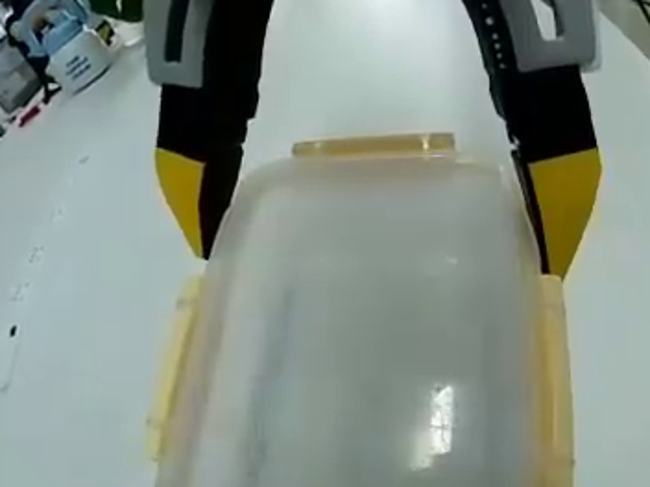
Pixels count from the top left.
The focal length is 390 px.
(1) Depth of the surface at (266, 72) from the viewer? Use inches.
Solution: 14.0
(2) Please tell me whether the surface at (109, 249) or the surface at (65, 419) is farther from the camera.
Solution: surface at (109, 249)
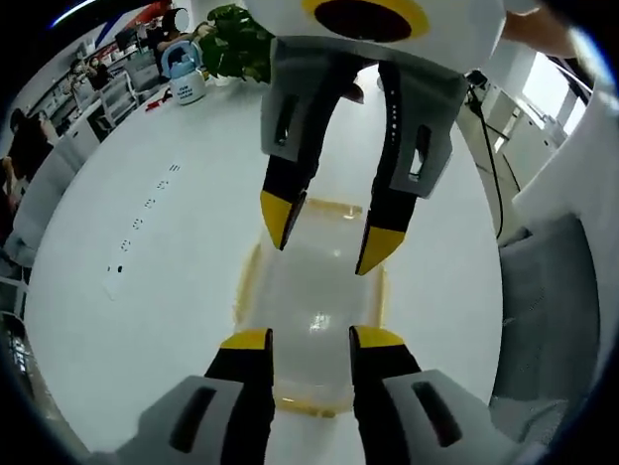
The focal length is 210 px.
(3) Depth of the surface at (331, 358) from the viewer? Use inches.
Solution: 7.4
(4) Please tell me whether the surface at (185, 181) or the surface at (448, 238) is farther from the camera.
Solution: surface at (185, 181)
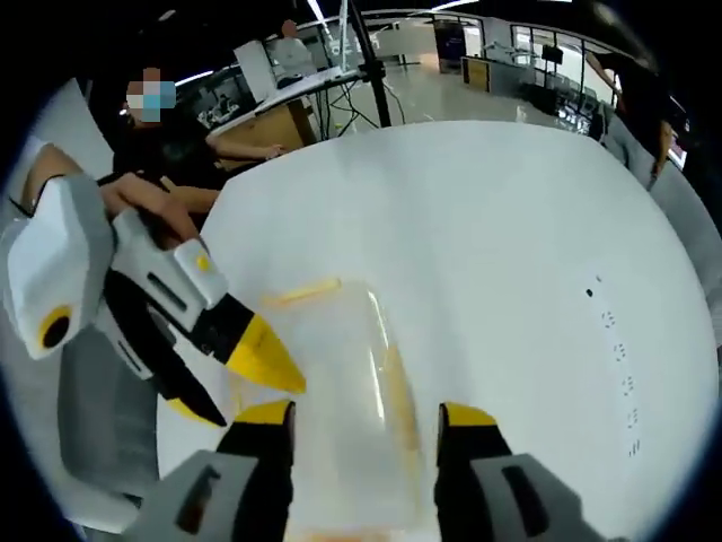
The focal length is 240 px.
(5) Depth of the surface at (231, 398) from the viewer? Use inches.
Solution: 8.2
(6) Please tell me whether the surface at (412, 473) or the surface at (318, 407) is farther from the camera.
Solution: surface at (318, 407)
